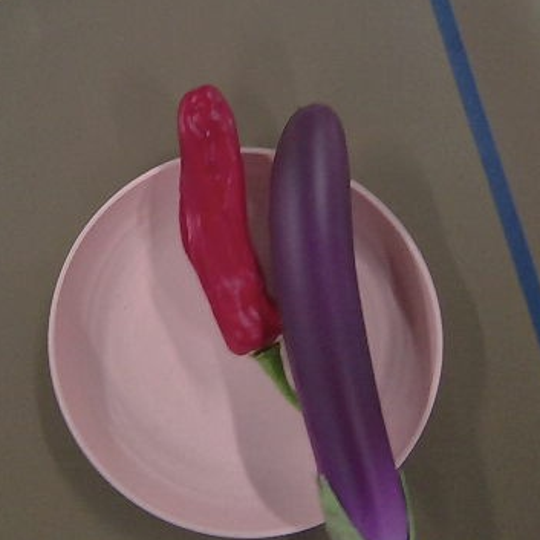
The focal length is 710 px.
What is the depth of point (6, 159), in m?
0.413
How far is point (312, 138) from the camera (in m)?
0.336
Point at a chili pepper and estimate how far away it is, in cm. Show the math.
Position in the image: (214, 231)
Opposite edges: (188, 92), (248, 353)
Span in pixels = sqrt((248 - 188)^2 + (353 - 92)^2) = 268 px
Real span: about 13.2 cm
Depth = focal length * real span / span in pixels = 710 * 13.2 / 268 = 35.0 cm
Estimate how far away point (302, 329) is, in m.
0.320
